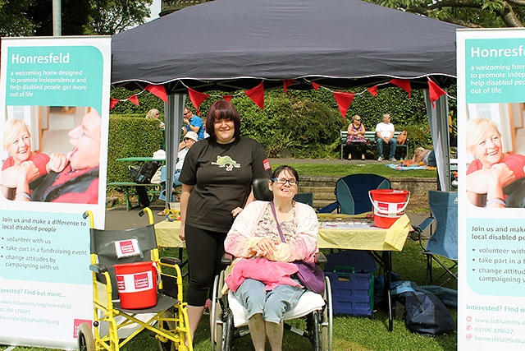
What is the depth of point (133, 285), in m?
3.498
